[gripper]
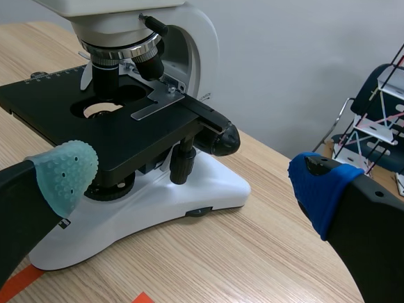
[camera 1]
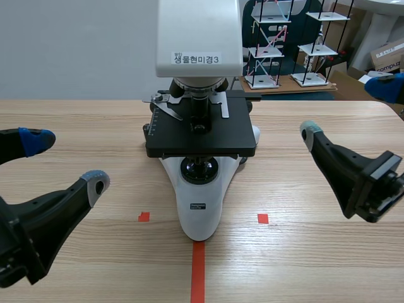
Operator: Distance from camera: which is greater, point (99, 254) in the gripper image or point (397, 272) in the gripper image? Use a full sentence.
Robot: Of point (99, 254) in the gripper image and point (397, 272) in the gripper image, the more remote from the camera is point (99, 254) in the gripper image.
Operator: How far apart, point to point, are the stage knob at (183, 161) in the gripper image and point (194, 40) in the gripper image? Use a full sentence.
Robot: A string stretched from the stage knob at (183, 161) in the gripper image to point (194, 40) in the gripper image would measure 12.8 centimeters.
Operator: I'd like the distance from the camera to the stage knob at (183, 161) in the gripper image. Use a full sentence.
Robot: Along the camera's viewing axis, the stage knob at (183, 161) in the gripper image is 30.9 centimeters out.
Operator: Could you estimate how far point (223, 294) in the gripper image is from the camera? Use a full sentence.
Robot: Seen from the camera, point (223, 294) in the gripper image lies at a depth of 32.6 centimeters.
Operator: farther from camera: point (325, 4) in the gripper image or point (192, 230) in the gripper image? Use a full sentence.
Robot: Between point (325, 4) in the gripper image and point (192, 230) in the gripper image, the more distant from the lens is point (325, 4) in the gripper image.
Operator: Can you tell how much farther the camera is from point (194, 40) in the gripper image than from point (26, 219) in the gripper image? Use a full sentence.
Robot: The range offset of point (194, 40) in the gripper image beyond point (26, 219) in the gripper image is 17.1 centimeters.
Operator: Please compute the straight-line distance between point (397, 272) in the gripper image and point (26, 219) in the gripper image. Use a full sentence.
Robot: distance from point (397, 272) in the gripper image to point (26, 219) in the gripper image is roughly 10.6 centimeters
